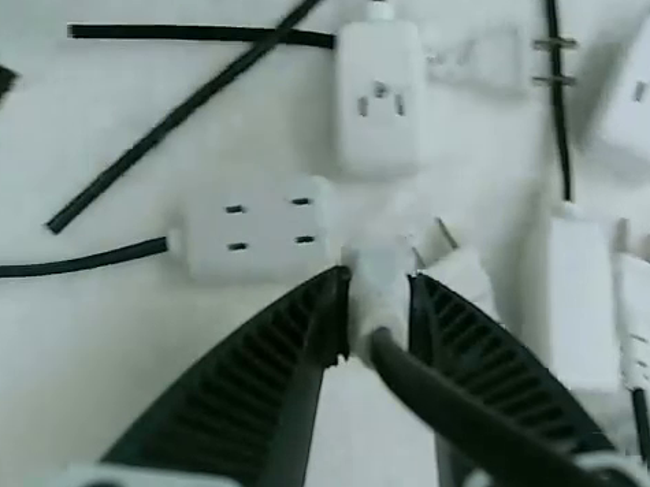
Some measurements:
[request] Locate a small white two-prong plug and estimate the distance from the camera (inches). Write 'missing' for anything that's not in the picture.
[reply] (378, 260), 5.3 inches
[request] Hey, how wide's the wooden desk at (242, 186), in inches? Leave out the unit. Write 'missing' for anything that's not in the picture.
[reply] missing
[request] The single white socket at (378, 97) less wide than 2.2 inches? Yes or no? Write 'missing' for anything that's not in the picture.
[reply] yes
